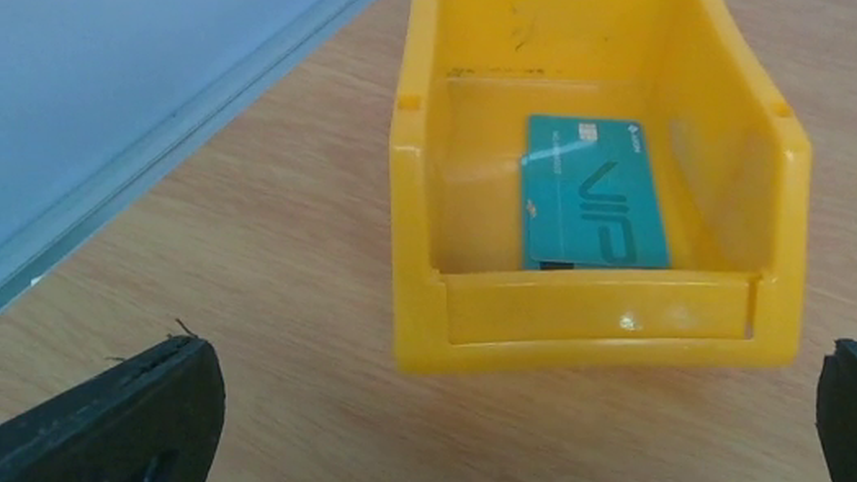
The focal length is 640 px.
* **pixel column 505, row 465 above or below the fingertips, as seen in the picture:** below
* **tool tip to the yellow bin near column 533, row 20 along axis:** 22 centimeters
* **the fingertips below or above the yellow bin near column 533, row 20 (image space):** below
